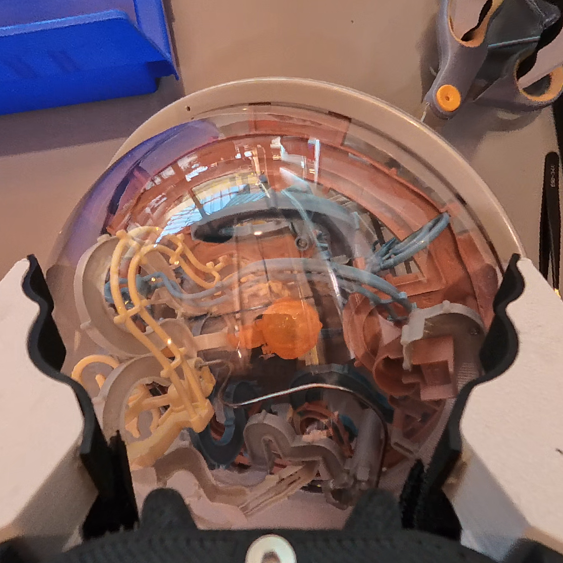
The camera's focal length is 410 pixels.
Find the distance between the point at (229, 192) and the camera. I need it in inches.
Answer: It's roughly 5.3 in from the lens.
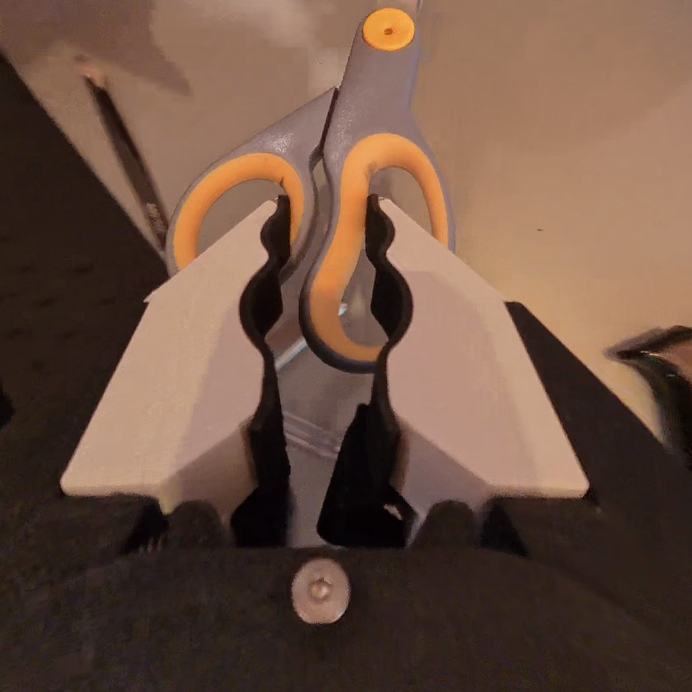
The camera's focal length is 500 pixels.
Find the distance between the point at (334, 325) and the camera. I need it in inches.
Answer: It's roughly 5.4 in from the lens.
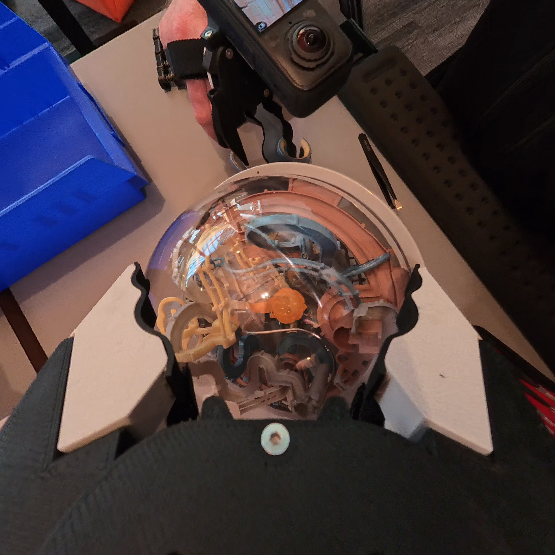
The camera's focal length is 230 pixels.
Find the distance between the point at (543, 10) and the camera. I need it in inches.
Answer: It's roughly 7.9 in from the lens.
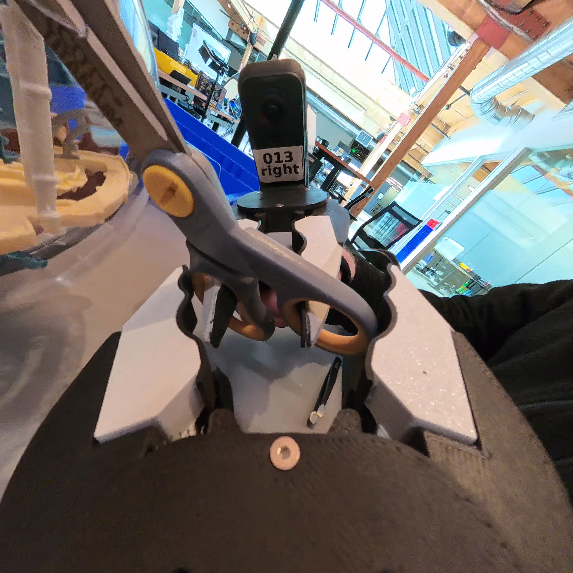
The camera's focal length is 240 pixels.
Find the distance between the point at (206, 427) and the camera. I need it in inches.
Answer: It's roughly 6.7 in from the lens.
